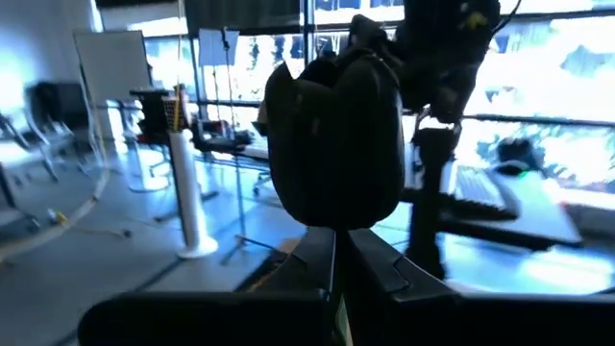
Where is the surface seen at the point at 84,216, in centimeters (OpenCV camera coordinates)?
(-217.8, 39.1, 296.7)

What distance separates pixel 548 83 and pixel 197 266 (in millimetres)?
3241

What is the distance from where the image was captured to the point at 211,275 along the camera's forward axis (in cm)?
214.2

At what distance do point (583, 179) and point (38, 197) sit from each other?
213.30 inches

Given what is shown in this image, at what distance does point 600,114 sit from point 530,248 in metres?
2.637

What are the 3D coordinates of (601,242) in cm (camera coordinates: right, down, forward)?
(238.1, 54.5, 252.3)

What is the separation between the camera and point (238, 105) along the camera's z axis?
3745 millimetres

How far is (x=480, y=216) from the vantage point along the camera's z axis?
0.922 meters

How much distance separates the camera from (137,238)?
260.4cm

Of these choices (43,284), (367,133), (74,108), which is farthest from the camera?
(74,108)

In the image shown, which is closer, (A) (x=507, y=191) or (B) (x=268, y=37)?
(A) (x=507, y=191)

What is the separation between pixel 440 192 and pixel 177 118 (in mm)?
2059

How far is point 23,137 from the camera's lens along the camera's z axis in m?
3.483

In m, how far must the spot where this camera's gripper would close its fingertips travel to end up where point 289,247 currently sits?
0.803

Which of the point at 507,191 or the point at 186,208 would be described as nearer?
the point at 507,191

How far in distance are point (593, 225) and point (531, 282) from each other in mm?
1181

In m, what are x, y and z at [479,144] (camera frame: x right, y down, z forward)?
(1.628, -0.302, 2.969)

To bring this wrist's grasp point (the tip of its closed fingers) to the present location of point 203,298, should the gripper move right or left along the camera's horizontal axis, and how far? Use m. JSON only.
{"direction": "left", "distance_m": 0.022}

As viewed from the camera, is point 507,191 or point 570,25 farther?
point 570,25

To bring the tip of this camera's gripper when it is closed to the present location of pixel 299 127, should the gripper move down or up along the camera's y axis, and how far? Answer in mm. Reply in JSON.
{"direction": "up", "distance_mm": 33}

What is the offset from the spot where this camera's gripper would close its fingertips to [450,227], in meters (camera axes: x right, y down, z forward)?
(0.398, 0.130, 0.795)

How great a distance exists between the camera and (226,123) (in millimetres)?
2771

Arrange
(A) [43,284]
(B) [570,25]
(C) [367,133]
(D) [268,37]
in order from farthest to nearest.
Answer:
1. (D) [268,37]
2. (B) [570,25]
3. (A) [43,284]
4. (C) [367,133]

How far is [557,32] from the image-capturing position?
2529 millimetres

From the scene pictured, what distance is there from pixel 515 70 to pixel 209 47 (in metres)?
2.899

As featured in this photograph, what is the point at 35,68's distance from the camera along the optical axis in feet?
11.790

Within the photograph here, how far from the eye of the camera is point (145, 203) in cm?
324.9
